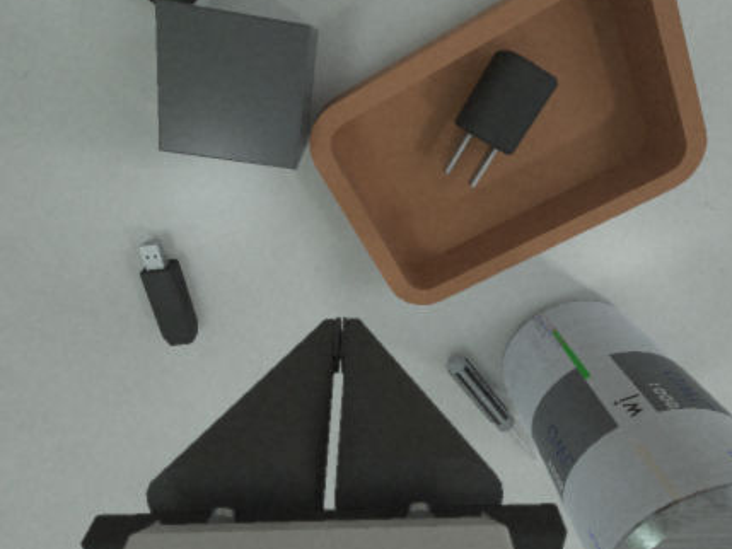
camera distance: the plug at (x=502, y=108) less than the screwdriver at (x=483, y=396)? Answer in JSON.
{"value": true}
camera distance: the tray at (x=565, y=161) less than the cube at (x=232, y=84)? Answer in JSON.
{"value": false}
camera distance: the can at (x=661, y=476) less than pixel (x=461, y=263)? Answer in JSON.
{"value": true}
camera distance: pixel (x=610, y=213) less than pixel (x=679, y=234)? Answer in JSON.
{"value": true}
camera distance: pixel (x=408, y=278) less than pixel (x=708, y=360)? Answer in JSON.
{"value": true}
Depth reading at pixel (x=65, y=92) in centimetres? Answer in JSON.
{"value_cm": 17.1}
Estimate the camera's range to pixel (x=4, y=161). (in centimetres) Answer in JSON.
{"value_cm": 18.3}
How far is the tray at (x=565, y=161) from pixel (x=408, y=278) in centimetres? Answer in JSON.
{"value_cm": 8.7}
